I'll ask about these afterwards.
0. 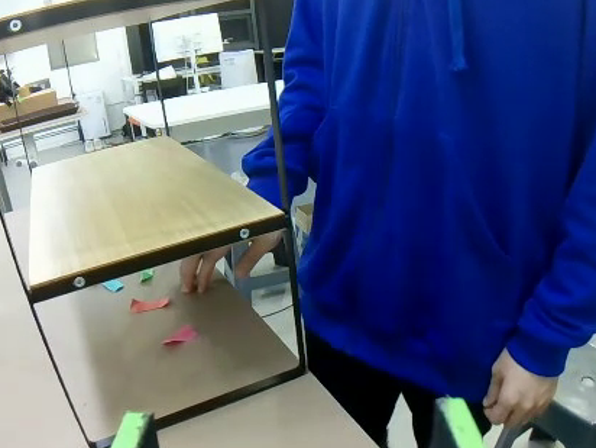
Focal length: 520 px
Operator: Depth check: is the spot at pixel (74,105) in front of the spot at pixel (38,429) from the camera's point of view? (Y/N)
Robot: N
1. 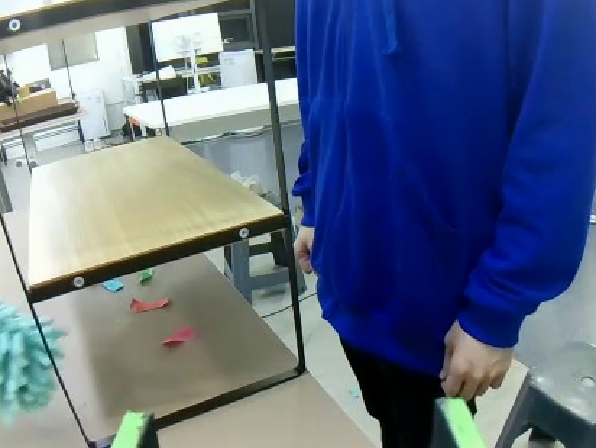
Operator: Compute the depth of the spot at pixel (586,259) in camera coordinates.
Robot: 224.6 cm
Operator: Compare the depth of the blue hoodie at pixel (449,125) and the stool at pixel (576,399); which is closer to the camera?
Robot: the blue hoodie
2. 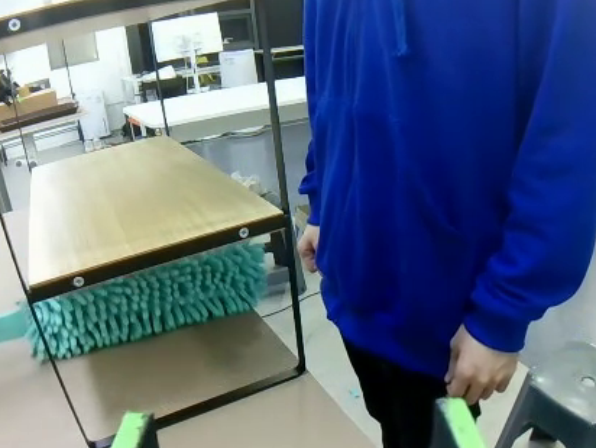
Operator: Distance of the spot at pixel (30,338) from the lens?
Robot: 55.2 cm
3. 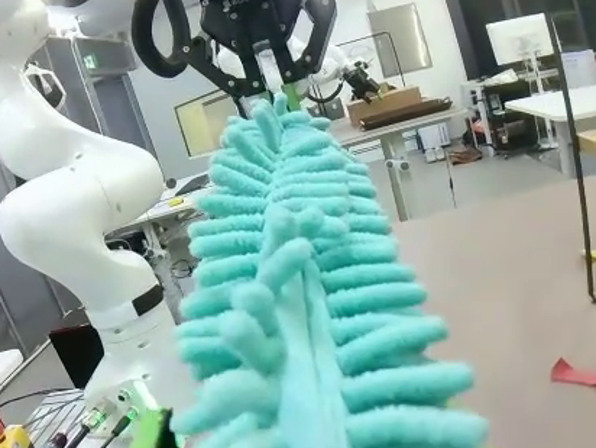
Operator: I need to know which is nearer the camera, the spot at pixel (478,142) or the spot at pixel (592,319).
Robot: the spot at pixel (592,319)
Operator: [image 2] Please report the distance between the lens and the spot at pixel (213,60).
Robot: 585.1 cm
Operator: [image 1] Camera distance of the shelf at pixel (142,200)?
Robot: 46.9 cm
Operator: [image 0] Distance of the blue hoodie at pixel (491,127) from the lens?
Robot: 41.3 cm
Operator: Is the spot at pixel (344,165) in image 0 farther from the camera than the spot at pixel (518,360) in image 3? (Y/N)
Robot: Y
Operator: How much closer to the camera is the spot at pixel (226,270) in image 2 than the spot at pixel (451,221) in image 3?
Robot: 20.7 cm
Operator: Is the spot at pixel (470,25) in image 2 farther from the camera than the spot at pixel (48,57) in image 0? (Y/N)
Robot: N
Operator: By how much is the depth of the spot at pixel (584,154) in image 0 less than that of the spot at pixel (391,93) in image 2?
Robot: 11.3 cm
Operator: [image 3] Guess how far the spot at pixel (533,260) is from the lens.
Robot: 56.9 cm
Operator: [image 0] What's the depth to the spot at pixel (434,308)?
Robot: 52.4 cm
